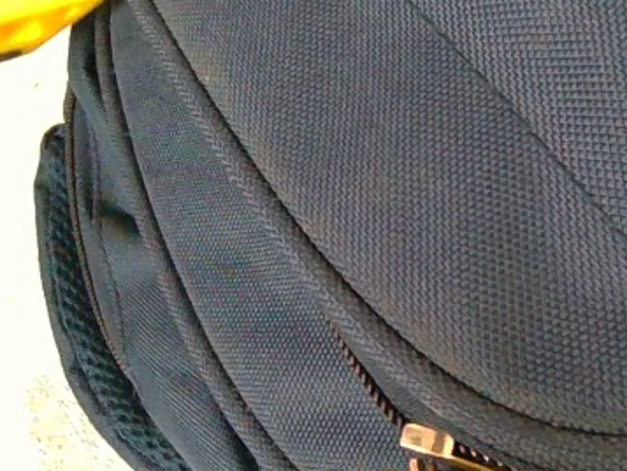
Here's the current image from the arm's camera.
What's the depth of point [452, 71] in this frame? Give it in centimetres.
Estimated at 9.1 cm.
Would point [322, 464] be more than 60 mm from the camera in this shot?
yes
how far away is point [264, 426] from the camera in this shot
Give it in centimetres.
It's roughly 11.0 cm from the lens.
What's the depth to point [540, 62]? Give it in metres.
The camera is 0.083 m from point [540, 62].
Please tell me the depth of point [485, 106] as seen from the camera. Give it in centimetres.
It's roughly 8.7 cm from the lens.
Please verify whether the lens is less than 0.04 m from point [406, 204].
no
